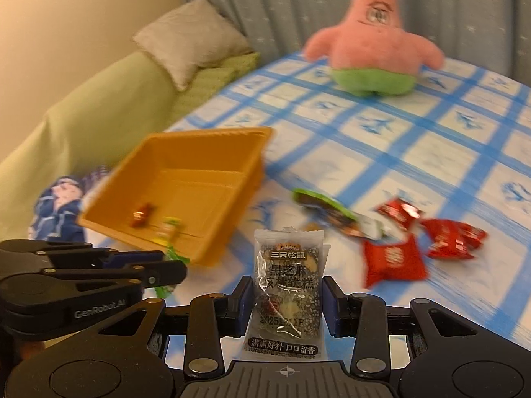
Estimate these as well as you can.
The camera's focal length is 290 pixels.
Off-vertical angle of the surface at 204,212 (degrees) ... 90
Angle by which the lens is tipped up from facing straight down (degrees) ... 47
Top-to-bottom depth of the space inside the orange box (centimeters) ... 6.4
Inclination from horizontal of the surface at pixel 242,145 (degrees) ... 74
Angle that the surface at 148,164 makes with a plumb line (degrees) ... 14
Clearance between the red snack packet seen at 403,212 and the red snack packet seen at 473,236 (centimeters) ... 4.8
